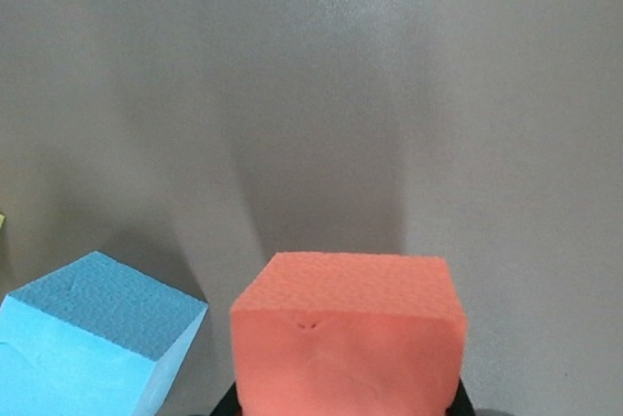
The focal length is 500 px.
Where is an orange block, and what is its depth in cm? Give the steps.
Position in the image: (348, 340)
Opposite edges: (237, 384), (456, 384)
Apparent span = 456 - 237 = 219 px
Physical span ≈ 5.5 cm
Distance = focal length * physical span / apparent span = 500 * 5.5 / 219 = 12.6 cm
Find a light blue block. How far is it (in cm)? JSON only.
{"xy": [88, 343], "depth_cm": 18.1}
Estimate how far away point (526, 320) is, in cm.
24.3
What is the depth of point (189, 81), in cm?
22.1
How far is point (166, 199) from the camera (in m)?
0.23
